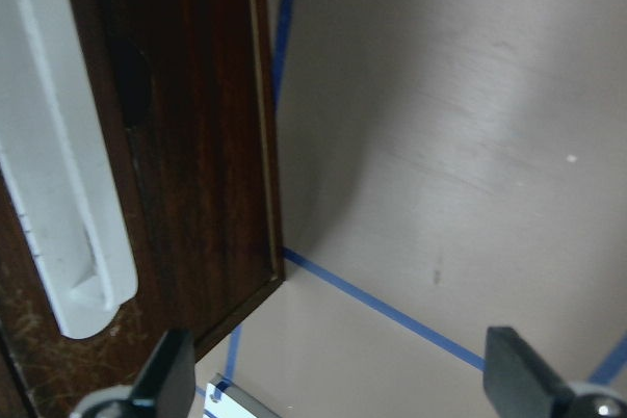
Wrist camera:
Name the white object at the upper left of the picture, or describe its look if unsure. a long white plastic handle-like piece
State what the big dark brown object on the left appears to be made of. wood
If I want the fingers aimed exactly at the handle at 54,159, how do I shift them without going forward, in cm? Number only. Count right and up as positive. (-10.3, +5.5)
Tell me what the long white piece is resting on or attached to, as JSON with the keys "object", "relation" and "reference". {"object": "long white piece", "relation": "on", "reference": "dark brown wooden panel"}
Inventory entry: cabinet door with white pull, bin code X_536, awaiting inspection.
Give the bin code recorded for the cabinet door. X_536
